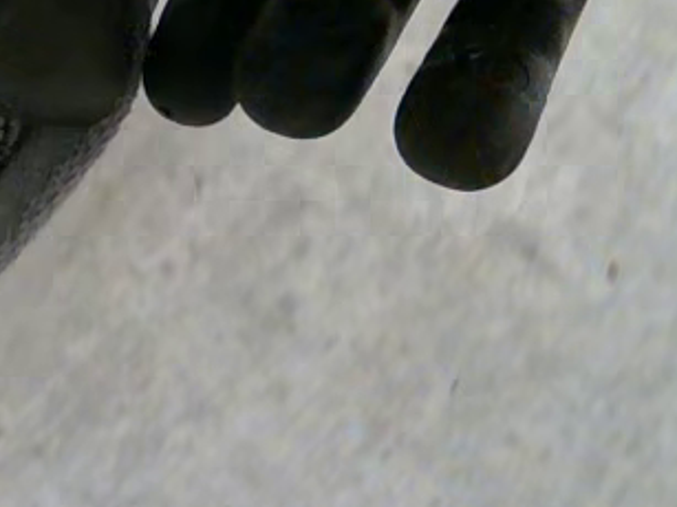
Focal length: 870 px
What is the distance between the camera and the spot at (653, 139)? 0.731 meters.
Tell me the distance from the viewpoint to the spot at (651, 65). 0.737 meters.
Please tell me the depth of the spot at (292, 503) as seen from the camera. 0.706 meters.
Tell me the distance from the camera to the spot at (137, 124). 0.741 meters.
